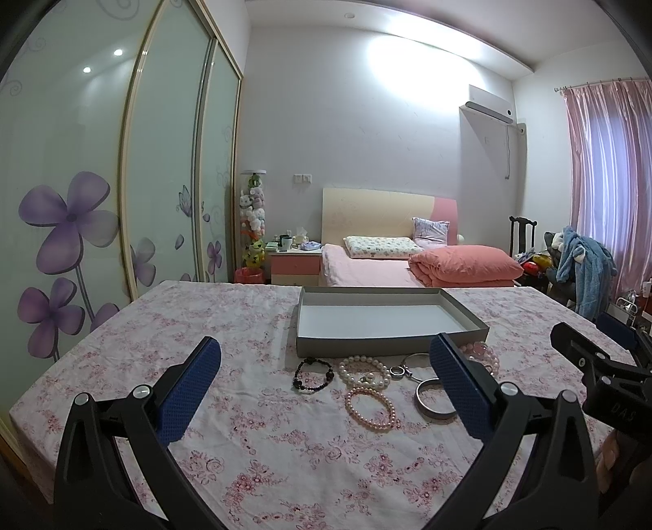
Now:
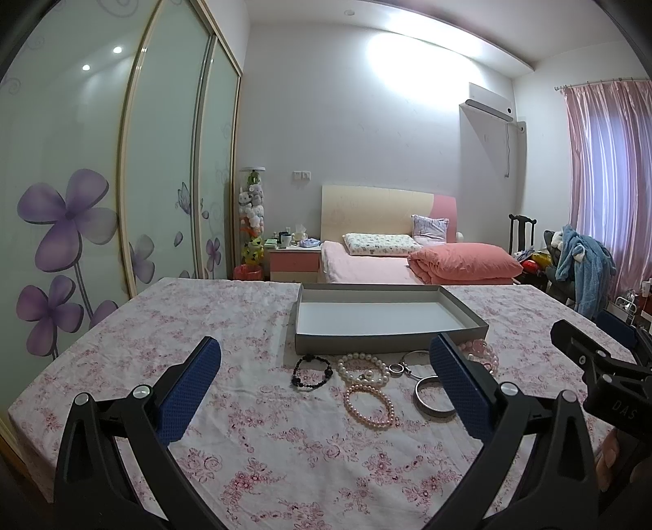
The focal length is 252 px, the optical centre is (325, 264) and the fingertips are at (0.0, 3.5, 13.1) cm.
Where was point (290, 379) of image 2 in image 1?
[291, 381]
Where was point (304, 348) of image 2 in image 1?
[305, 351]
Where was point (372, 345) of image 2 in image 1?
[373, 348]
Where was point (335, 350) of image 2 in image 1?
[337, 352]
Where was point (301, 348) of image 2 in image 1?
[303, 351]
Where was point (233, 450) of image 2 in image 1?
[235, 452]
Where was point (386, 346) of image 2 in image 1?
[388, 349]
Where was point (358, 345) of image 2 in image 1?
[359, 348]
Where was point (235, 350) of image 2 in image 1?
[237, 353]
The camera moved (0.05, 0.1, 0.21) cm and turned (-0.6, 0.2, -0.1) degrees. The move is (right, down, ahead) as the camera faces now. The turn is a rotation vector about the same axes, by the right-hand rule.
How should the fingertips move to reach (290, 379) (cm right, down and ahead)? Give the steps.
In image 1: (291, 381)
Lens distortion: small
Without the rotation = (291, 381) rotated by (0.6, -0.2, 0.1) degrees = (290, 378)
Shift in y = 378 - 379 = -1 px, too small to triangulate
Depth ≈ 29.7 cm
Right of the camera ≈ -4.5 cm
Down from the camera ≈ 14.6 cm
From the fingertips = (right, down, depth) - fingertips = (-4.5, 14.6, 29.7) - (0.0, 3.5, 13.1) = (-4.5, 11.1, 16.6) cm
Between the fingers? no
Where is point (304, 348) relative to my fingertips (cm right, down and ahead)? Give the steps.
In image 1: (305, 351)
Lens distortion: small
Without the rotation = (305, 351) rotated by (0.6, -0.2, 0.1) degrees = (304, 348)
Shift in x = 304 - 304 = 0 px, too small to triangulate
Depth ≈ 34.7 cm
Right of the camera ≈ -3.0 cm
Down from the camera ≈ 12.0 cm
From the fingertips = (right, down, depth) - fingertips = (-3.0, 12.0, 34.7) - (0.0, 3.5, 13.1) = (-3.0, 8.5, 21.6) cm
Between the fingers? no
